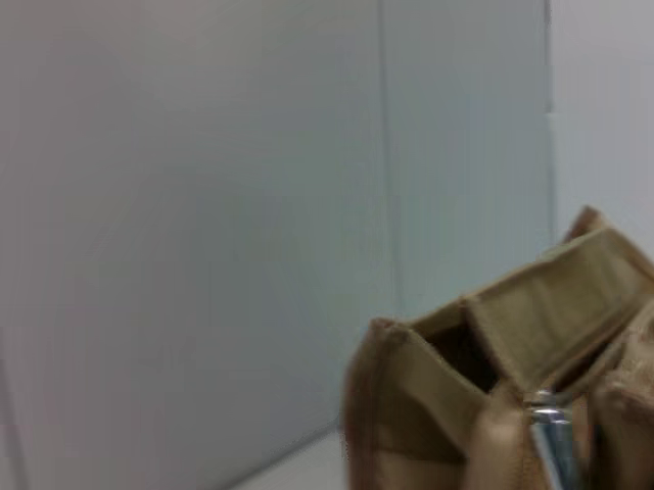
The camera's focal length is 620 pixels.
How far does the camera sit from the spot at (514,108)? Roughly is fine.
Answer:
Close to 86 cm.
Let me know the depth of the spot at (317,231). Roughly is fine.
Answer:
Roughly 59 cm from the viewpoint.
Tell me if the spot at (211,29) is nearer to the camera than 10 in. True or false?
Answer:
False
